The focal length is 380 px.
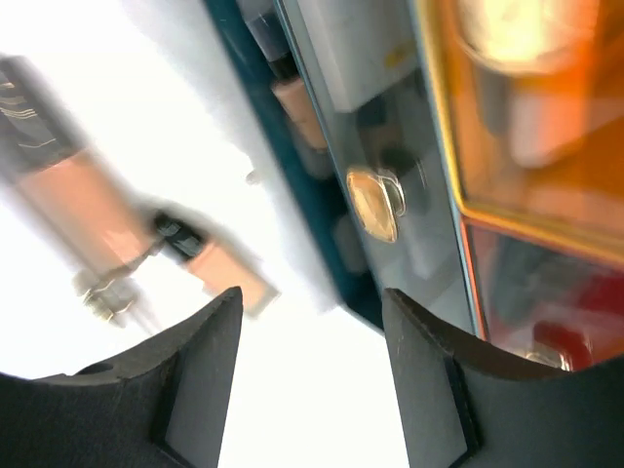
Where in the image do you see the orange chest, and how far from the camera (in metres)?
[546,127], 0.125 metres

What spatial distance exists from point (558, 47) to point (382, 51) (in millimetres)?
105

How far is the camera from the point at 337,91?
20.0 centimetres

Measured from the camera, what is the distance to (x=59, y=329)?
24.5 centimetres

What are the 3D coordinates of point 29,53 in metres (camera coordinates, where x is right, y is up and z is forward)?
(-0.154, 0.098, 0.204)

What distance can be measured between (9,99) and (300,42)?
0.523 ft

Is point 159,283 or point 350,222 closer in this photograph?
point 159,283

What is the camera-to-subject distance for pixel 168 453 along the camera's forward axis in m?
0.074

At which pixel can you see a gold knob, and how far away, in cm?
(375, 203), 20.0 cm

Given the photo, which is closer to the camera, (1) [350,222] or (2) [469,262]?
(2) [469,262]

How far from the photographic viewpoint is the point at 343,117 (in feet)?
0.693

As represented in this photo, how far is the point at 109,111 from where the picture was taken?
0.230m

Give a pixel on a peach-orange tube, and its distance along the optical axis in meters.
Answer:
(68, 195), 0.230 meters

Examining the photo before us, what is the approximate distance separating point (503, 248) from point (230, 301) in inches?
4.78

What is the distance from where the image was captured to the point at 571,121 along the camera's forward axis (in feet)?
0.392

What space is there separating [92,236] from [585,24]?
0.263 metres

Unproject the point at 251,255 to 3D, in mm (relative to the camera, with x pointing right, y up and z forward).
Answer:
(-53, -15, 307)

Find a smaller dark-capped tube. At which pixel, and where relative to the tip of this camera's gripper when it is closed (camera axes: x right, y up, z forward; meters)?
(210, 261), offset (-0.079, 0.004, 0.141)

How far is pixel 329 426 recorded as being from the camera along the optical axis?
0.410 m

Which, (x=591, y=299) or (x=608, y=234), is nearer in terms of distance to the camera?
(x=608, y=234)

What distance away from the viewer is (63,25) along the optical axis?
20.8 centimetres
